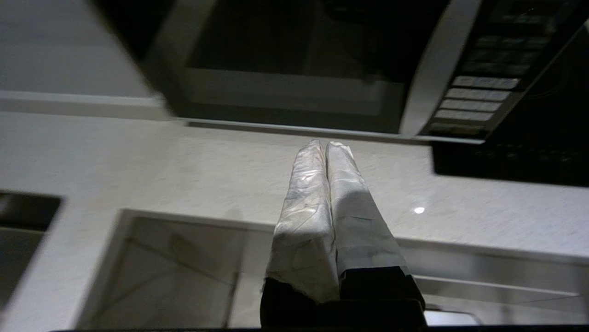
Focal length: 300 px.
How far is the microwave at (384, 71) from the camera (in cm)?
36.7
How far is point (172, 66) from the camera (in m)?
0.408
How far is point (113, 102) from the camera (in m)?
0.558
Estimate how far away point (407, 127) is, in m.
0.425
